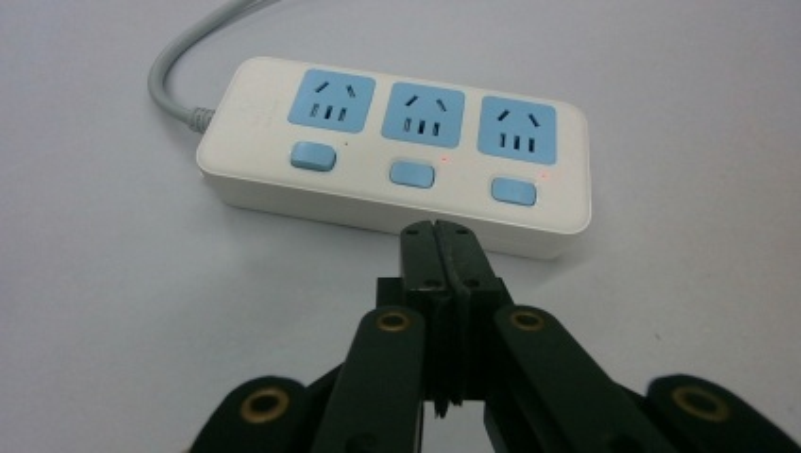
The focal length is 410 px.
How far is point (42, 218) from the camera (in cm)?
18.6
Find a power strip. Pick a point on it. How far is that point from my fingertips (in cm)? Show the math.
Where the fingertips would meet: at (437, 250), depth ≈ 11.2 cm
Power strip: at (346, 146), depth ≈ 17.4 cm
Ahead = object depth - fingertip depth = 17.4 - 11.2 = 6.2 cm
Right of the fingertips ≈ -3.3 cm
Down from the fingertips ≈ -4.1 cm
Straight-line distance = √(ahead² + right² + down²) = √(6.2² + (-3.3)² + (-4.1)²) = 8.1 cm
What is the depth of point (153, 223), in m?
0.19
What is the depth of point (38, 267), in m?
0.17
